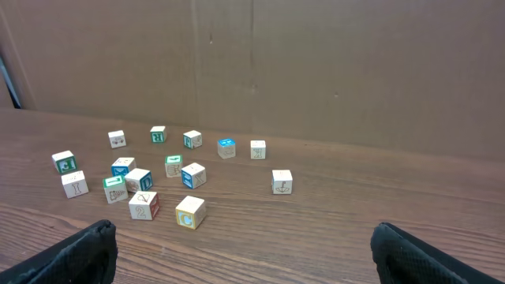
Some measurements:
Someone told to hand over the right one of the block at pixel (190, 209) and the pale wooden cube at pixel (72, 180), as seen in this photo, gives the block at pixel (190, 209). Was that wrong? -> no
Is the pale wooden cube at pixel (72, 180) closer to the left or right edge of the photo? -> left
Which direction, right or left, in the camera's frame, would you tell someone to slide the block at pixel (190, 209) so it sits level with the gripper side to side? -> right
